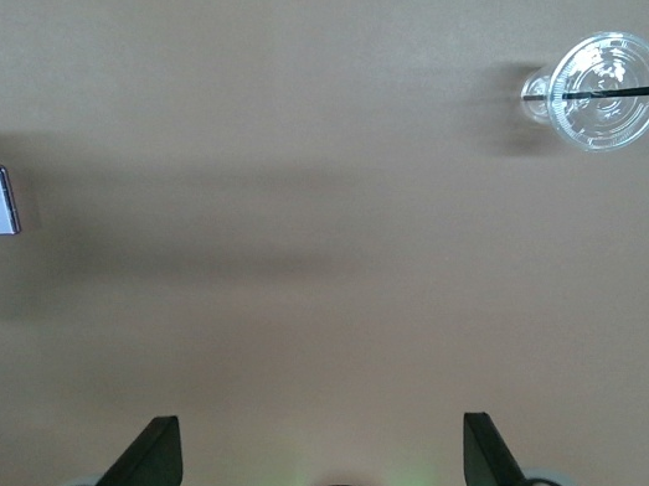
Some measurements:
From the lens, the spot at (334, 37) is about 20.9 in away.
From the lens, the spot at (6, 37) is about 22.2 in away.
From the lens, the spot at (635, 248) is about 22.1 in away.
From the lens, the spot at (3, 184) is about 23.7 in away.
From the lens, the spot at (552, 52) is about 20.2 in away.
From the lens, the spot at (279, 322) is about 25.0 in away.
